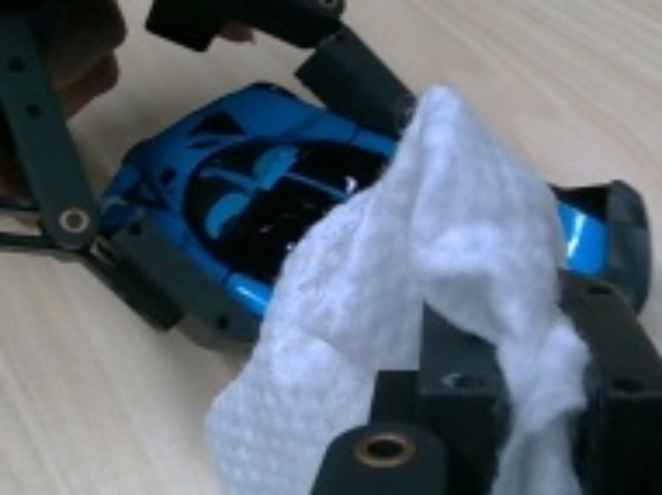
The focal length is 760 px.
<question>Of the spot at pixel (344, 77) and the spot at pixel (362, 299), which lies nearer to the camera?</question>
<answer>The spot at pixel (362, 299)</answer>
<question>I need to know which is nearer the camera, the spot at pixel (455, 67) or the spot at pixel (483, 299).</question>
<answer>The spot at pixel (483, 299)</answer>
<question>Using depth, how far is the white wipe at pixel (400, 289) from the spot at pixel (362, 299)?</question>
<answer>0.5 centimetres</answer>
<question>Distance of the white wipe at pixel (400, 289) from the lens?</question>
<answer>9.2 centimetres</answer>
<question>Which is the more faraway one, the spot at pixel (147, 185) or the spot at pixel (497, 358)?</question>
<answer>The spot at pixel (147, 185)</answer>
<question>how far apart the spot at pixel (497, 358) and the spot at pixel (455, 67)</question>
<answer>19.5 centimetres</answer>
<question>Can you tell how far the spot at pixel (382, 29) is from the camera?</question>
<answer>28.6 centimetres</answer>
